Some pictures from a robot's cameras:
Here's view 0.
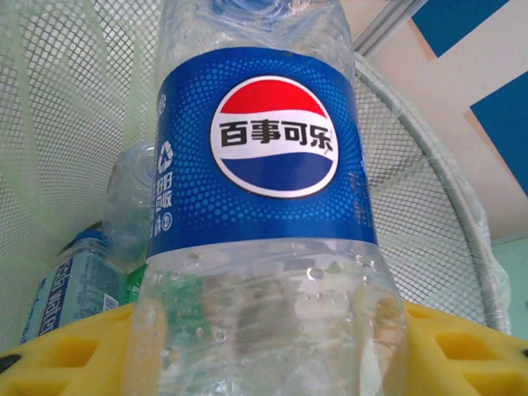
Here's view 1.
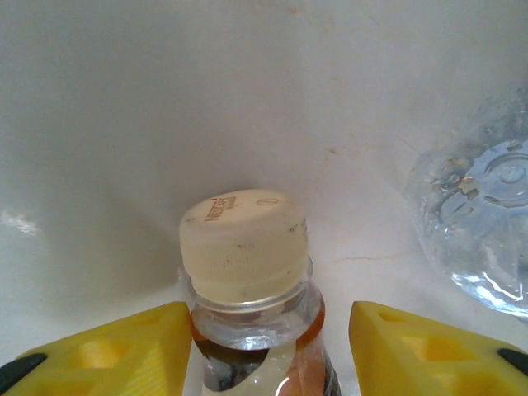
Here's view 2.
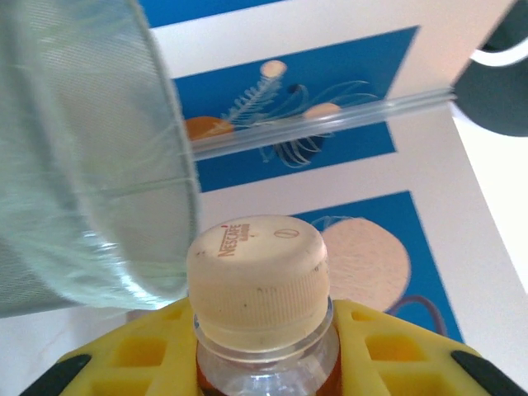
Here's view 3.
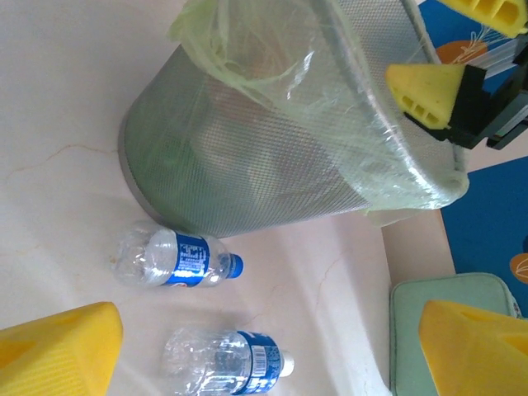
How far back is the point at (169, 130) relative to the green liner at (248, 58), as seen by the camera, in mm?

96mm

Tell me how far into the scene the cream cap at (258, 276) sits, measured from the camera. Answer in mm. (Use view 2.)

61mm

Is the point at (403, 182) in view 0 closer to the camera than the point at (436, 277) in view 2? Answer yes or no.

yes

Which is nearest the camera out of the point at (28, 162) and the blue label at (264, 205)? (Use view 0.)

the blue label at (264, 205)

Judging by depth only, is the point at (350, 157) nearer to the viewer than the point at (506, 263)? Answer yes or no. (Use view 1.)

no

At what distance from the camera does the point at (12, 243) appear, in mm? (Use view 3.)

268mm

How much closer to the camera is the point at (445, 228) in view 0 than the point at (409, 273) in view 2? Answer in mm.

603mm

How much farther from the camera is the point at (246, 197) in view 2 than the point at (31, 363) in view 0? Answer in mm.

812mm

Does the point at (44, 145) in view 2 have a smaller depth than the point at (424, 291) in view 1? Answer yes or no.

yes

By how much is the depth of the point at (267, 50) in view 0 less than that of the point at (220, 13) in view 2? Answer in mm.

460mm

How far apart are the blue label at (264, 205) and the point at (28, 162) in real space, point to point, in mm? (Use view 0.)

161mm

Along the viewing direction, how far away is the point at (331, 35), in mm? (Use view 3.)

157mm

